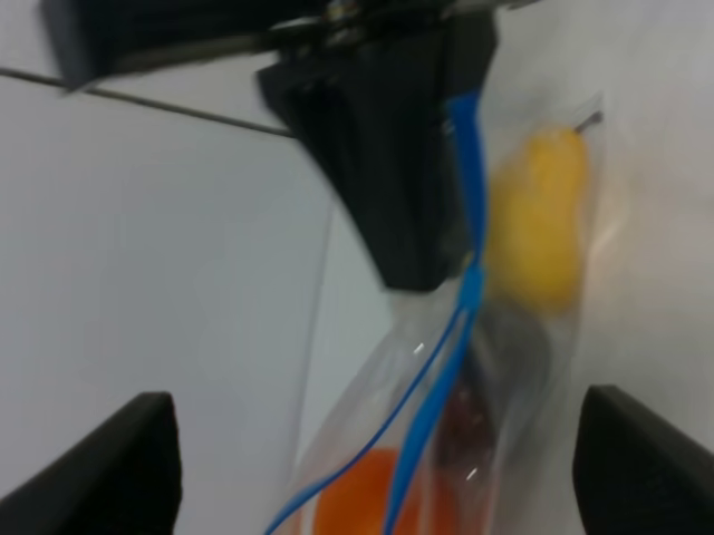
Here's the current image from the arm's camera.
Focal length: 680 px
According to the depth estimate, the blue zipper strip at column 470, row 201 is 0.19 m from the camera.
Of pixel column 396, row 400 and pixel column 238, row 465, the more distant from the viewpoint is pixel column 238, row 465.
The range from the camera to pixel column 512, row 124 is 0.38 m.
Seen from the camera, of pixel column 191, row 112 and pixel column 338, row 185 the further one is pixel column 191, row 112.
